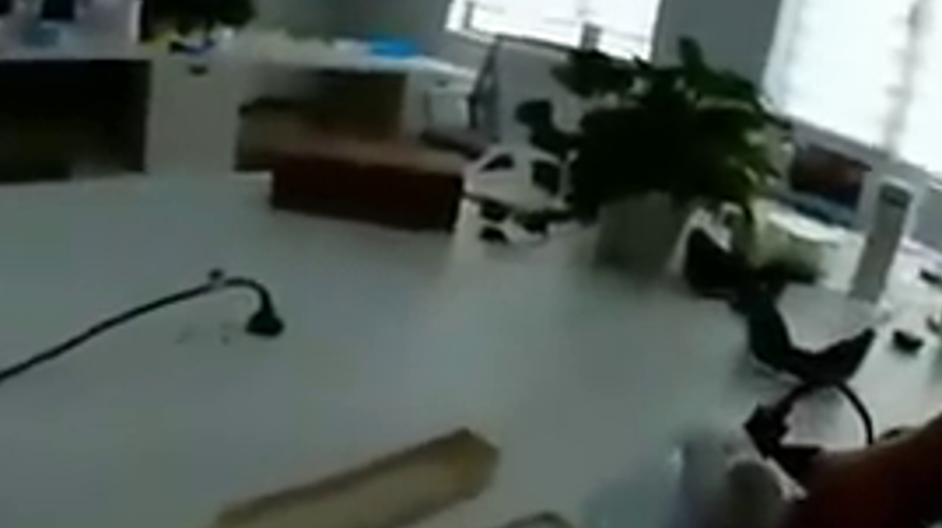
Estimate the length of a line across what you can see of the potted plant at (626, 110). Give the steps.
Physical size ≈ 32.0 cm
Opposite edges: (578, 49), (704, 208)
Apparent size = √((704 − 578)² + (208 − 49)²) = 203 px
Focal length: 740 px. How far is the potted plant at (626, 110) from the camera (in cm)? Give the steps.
Distance = focal length × physical size ÷ apparent size = 740 × 32.0 ÷ 203 = 116.7 cm
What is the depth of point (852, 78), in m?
2.570
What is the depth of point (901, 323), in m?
1.182
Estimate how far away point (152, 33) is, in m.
3.053
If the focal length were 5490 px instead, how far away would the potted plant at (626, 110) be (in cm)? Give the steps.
Distance = focal length × physical size ÷ apparent size = 5490 × 32.0 ÷ 203 = 865.4 cm
